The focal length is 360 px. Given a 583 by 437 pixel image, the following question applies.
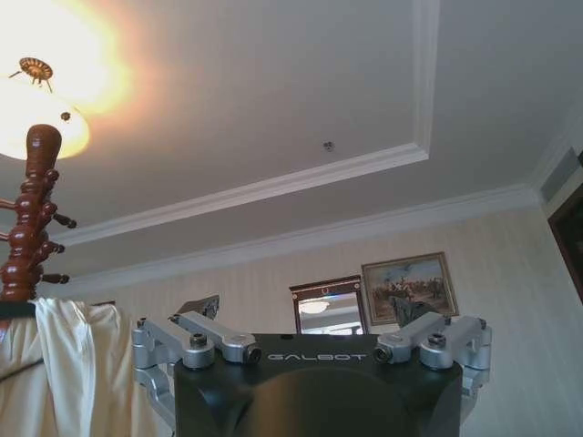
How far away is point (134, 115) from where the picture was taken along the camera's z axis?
87.93 inches

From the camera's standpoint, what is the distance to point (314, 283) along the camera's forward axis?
147.55 inches

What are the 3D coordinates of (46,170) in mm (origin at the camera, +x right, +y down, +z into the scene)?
(-685, -143, 1006)

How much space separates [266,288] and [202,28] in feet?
9.182

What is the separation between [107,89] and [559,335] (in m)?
3.852

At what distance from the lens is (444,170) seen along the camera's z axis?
10.042 feet

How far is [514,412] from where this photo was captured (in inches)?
113.57

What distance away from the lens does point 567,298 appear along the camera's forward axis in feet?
9.988

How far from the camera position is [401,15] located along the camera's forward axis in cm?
177.1

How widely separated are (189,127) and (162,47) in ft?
2.086

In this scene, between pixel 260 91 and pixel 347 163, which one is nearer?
pixel 260 91

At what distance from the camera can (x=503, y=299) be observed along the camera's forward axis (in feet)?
10.476

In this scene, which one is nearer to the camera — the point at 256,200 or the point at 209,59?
the point at 209,59

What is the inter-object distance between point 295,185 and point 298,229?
96.1 cm

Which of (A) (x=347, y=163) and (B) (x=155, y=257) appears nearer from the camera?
(A) (x=347, y=163)

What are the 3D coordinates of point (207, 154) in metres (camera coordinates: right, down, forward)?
(-0.607, -0.505, 2.700)

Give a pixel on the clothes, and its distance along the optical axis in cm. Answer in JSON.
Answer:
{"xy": [55, 373], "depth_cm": 59.1}

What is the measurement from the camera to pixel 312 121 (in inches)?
97.14
